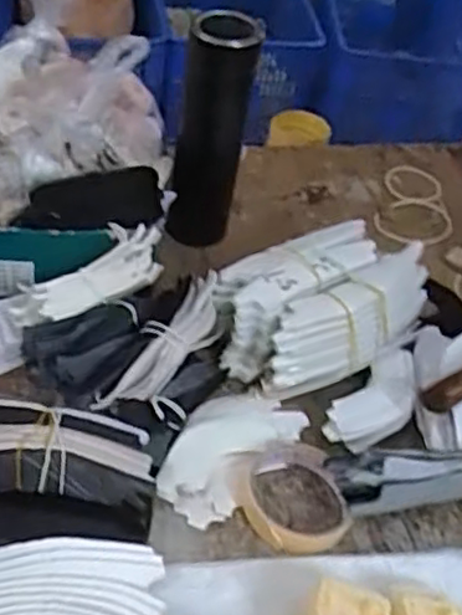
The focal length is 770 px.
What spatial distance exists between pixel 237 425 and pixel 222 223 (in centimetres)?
24.7

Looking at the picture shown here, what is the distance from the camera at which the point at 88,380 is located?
2.049ft

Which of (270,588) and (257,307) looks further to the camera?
(257,307)

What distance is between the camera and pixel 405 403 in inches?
26.47

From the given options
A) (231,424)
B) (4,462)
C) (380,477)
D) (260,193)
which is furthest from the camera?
(260,193)

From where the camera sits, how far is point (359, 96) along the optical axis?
2.12 m

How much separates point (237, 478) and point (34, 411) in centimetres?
16.9

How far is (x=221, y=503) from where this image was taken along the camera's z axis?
0.59 metres

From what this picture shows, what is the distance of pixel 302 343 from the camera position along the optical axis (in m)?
0.65

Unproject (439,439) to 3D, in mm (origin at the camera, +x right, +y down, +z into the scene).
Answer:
(169, 109, 657)

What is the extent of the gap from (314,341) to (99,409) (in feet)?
0.61

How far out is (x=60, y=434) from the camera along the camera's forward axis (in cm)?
55.5

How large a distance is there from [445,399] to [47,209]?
1.201ft

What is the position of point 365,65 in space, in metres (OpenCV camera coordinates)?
(0.340, -0.621, 2.068)

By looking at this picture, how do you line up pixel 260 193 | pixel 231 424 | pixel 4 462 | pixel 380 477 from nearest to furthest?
1. pixel 4 462
2. pixel 380 477
3. pixel 231 424
4. pixel 260 193

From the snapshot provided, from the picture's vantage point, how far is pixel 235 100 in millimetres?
719

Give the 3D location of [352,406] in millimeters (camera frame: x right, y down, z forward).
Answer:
(101, 85, 669)

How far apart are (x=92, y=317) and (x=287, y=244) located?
0.21m

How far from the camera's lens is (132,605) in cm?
50.4

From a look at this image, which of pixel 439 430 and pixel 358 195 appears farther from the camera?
pixel 358 195

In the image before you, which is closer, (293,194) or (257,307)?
(257,307)

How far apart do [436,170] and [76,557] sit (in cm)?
69.0

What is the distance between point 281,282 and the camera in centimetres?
68.0
